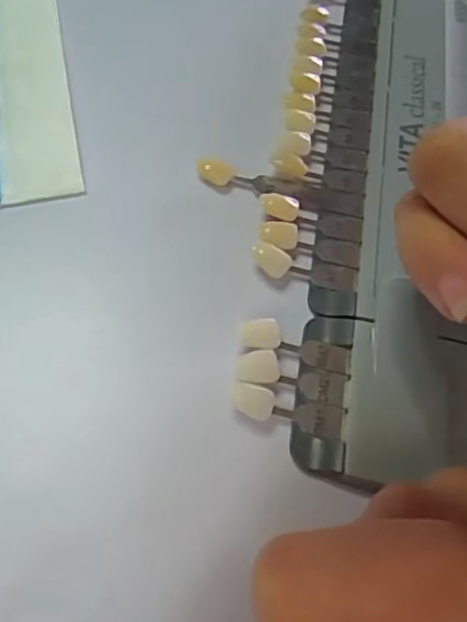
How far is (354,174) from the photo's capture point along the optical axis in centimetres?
18.8

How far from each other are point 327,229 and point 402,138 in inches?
1.62

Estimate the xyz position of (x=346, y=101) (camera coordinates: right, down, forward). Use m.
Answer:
(0.036, -0.072, 0.200)

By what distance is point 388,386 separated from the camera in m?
0.16

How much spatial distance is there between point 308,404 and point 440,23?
15.3cm

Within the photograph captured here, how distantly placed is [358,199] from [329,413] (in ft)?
0.22

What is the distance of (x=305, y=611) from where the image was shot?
95 mm

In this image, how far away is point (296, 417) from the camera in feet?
0.51

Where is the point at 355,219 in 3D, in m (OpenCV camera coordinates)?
(0.034, -0.029, 0.181)

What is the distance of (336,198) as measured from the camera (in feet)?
0.60

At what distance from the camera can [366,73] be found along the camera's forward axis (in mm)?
206

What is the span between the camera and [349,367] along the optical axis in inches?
6.35

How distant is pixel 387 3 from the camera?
21.9 centimetres

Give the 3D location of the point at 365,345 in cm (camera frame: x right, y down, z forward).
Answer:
(3.1, 0.6, 16.2)

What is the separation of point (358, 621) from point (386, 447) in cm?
6.4

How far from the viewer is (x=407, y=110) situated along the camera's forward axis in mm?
197
